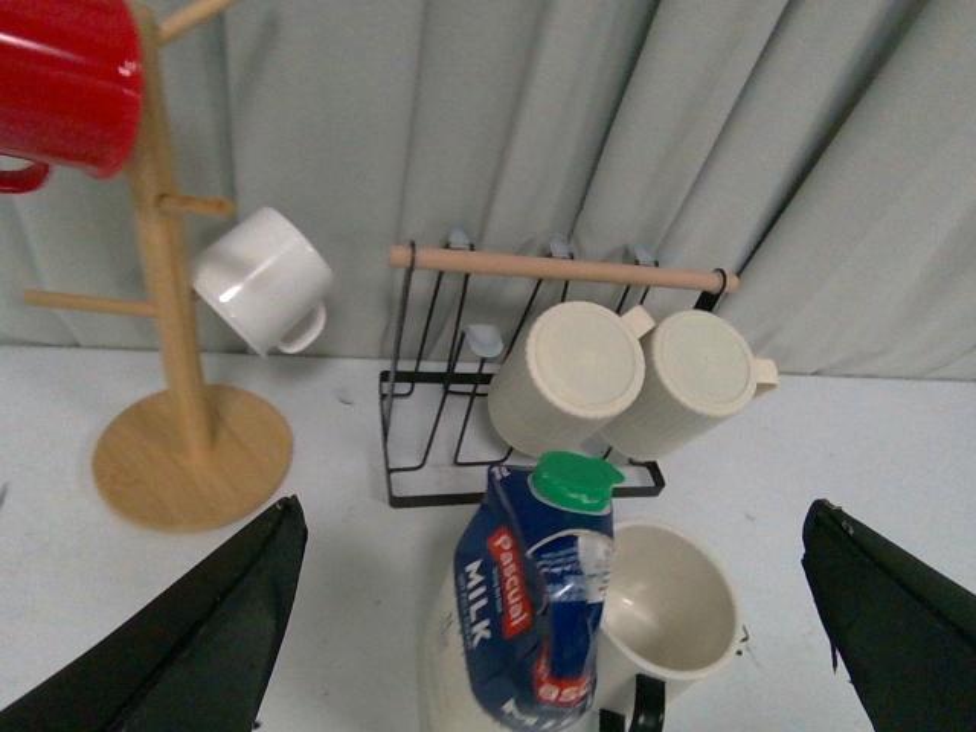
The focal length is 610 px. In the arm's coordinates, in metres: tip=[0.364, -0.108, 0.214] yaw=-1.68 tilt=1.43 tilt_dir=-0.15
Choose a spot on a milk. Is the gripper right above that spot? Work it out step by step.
Milk: pixel (525, 610)
Spot straight below the gripper: below the picture
Error right in the picture ≈ 0.042 m
Error up in the picture ≈ 0.069 m
Picture right, in the arm's axes = (cos(yaw), sin(yaw)) = (cos(-1.68), sin(-1.68)) = (-0.109, -0.994)
Picture up, in the arm's axes = (-sin(yaw), cos(yaw)) = (0.994, -0.109)
Move = error right * picture right + error up * picture up = 0.042 * (-0.109, -0.994) + 0.069 * (0.994, -0.109) = (0.064, -0.049) m
Goal = tip + move = (0.364, -0.108) + (0.064, -0.049) = (0.428, -0.157) m
Distance to move = sqrt(0.064^2 + (-0.049)^2) = 0.081 m
Lined up (within 0.02 m)? 0.081 >= 0.02, so no
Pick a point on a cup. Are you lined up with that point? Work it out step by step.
Cup: pixel (673, 601)
Spot straight below the gripper: below the picture
Error right in the picture ≈ 0.170 m
Error up in the picture ≈ 0.144 m
Picture right, in the arm's axes = (cos(yaw), sin(yaw)) = (cos(-1.68), sin(-1.68)) = (-0.109, -0.994)
Picture up, in the arm's axes = (-sin(yaw), cos(yaw)) = (0.994, -0.109)
Move = error right * picture right + error up * picture up = 0.170 * (-0.109, -0.994) + 0.144 * (0.994, -0.109) = (0.125, -0.185) m
Goal = tip + move = (0.364, -0.108) + (0.125, -0.185) = (0.489, -0.293) m
Distance to move = sqrt(0.125^2 + (-0.185)^2) = 0.223 m
Lined up (within 0.02 m)? 0.223 >= 0.02, so no
